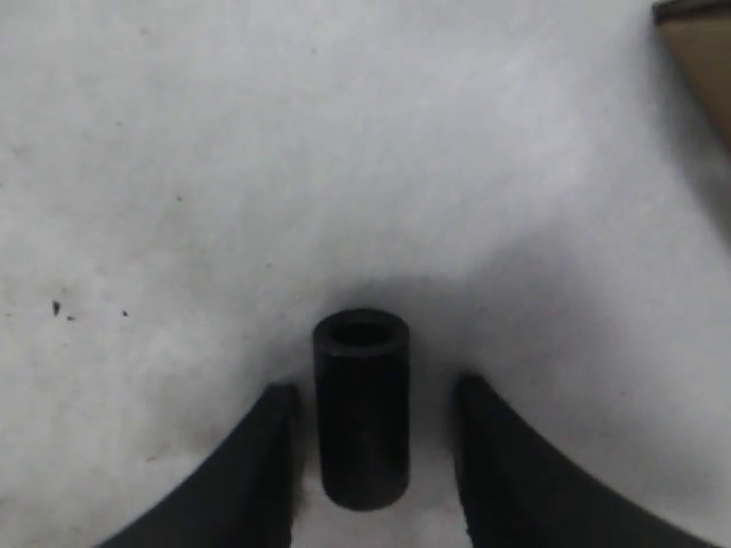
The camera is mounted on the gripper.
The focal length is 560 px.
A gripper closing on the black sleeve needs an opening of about 1.7 centimeters.
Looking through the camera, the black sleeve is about 9.7 centimeters away.
